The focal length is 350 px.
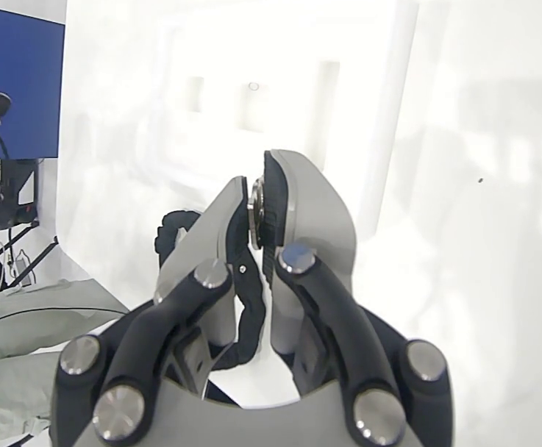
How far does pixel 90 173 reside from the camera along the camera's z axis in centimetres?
63.7

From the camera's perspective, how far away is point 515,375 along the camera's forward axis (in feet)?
0.902

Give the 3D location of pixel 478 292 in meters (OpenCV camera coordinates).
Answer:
(0.155, 0.050, 0.281)

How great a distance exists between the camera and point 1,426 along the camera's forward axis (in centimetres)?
80.9

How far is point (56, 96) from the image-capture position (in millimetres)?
992

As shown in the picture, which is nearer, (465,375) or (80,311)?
(465,375)

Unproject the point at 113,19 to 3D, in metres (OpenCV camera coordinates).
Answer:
(-0.256, -0.337, 0.533)

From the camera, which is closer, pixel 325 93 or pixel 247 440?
pixel 247 440

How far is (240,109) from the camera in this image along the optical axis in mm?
361

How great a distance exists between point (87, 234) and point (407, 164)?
601 millimetres

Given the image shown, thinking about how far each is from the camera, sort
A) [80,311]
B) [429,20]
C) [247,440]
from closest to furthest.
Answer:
[247,440], [429,20], [80,311]

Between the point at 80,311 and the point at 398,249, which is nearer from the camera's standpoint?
the point at 398,249

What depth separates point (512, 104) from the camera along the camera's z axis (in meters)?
0.248

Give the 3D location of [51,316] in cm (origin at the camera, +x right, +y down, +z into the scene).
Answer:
(-62.0, 27.2, 99.8)

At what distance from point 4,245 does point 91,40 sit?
2.368 m

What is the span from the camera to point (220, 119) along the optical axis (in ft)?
1.248

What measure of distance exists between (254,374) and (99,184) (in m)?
0.419

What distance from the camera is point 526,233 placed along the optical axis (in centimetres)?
25.8

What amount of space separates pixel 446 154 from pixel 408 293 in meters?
0.118

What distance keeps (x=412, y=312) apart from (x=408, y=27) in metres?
0.230

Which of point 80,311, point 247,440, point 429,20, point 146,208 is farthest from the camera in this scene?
point 80,311

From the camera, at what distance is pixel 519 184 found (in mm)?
254

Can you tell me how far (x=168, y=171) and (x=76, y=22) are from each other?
0.447 m
